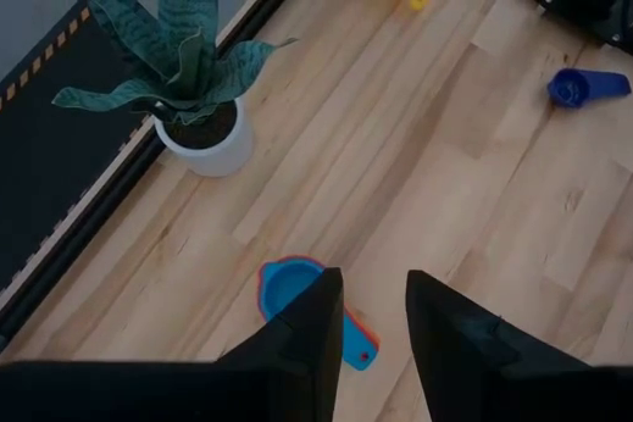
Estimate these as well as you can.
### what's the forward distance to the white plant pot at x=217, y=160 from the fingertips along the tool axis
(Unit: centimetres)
33.7 centimetres

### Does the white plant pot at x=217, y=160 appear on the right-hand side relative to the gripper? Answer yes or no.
no

